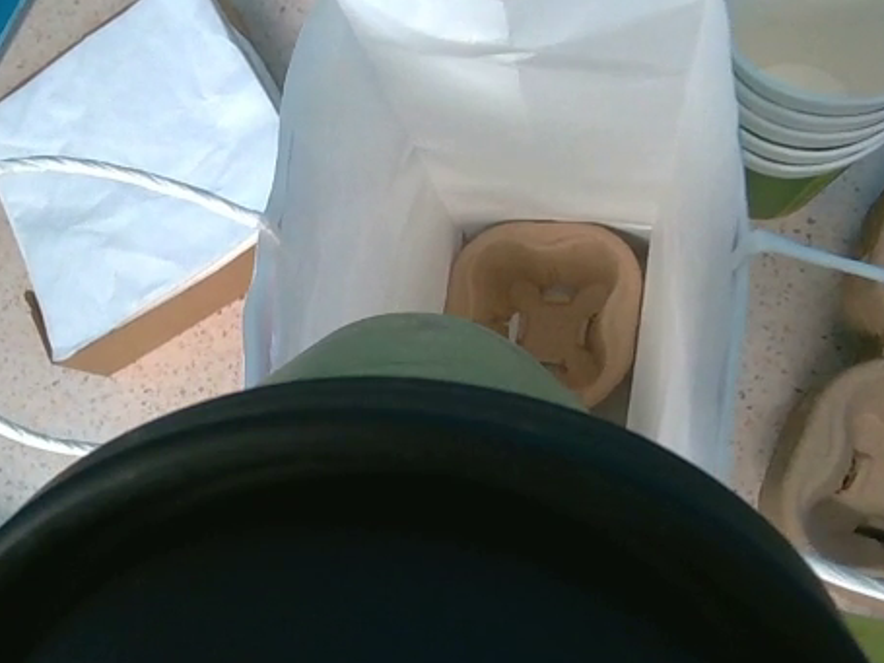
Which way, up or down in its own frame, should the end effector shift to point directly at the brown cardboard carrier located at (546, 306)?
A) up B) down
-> B) down
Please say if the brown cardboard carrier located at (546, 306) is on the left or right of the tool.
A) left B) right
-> B) right
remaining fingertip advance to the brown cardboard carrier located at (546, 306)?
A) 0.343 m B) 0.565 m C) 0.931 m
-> A) 0.343 m
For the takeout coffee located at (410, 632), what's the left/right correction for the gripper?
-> 0.002 m to the right
